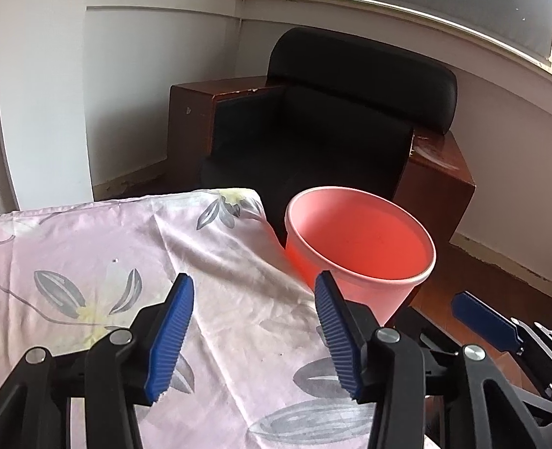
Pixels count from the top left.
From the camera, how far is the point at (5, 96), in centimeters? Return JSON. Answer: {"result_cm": 47.8}
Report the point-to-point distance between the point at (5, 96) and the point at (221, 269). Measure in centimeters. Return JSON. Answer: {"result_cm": 72.7}
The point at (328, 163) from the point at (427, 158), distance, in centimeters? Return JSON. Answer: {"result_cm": 40.5}
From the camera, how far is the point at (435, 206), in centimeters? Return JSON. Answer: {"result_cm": 63.3}
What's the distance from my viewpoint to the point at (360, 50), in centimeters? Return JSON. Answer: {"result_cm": 105.1}
